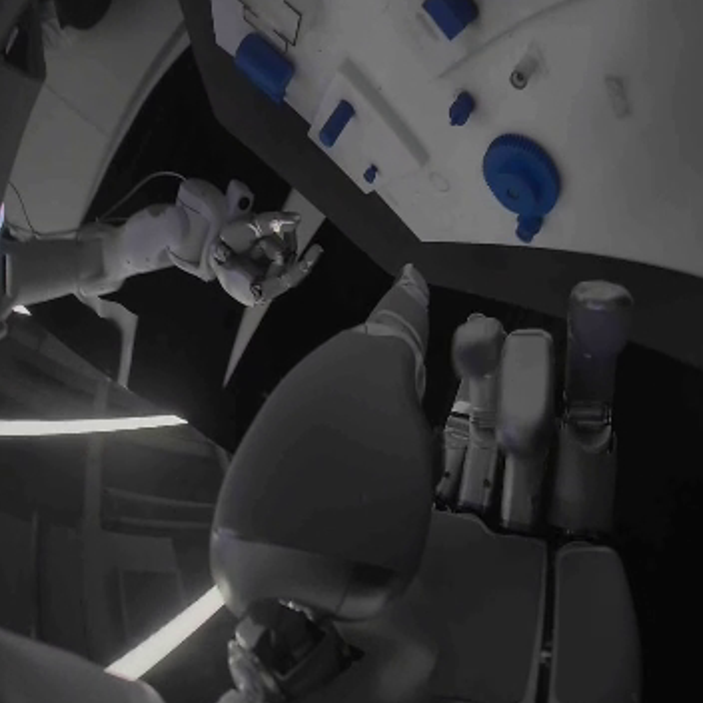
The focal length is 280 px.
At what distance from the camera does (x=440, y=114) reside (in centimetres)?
17.8

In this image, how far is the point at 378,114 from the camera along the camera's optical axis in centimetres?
20.9

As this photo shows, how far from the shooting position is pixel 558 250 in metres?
0.201

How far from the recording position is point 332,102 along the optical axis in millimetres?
231

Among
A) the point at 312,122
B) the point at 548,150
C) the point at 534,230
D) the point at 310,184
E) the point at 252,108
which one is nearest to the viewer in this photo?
the point at 548,150

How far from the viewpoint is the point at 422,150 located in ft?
0.755

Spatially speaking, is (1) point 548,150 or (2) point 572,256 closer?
(1) point 548,150

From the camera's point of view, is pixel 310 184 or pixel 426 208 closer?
pixel 426 208

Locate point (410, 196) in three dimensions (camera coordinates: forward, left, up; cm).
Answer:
(32.7, -7.2, 16.1)

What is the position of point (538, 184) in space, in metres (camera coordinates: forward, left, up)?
(0.149, -0.128, 0.097)

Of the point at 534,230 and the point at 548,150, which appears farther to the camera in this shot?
the point at 534,230

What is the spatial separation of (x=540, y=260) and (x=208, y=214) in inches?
17.59

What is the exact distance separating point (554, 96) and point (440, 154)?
13.0 cm

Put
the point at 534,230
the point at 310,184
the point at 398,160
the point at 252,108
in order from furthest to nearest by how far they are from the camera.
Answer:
the point at 310,184, the point at 252,108, the point at 398,160, the point at 534,230

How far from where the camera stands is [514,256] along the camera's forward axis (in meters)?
0.272

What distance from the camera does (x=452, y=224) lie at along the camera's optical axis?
30.9 centimetres

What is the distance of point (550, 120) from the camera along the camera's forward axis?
113 mm

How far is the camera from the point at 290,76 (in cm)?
23.7

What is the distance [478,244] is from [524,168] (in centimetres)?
16.4

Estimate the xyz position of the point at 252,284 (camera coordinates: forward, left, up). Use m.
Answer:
(0.354, 0.133, 0.070)

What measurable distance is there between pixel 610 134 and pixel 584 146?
0.81 inches

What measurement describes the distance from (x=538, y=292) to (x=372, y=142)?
24.8 cm

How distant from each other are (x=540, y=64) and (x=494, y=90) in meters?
0.039
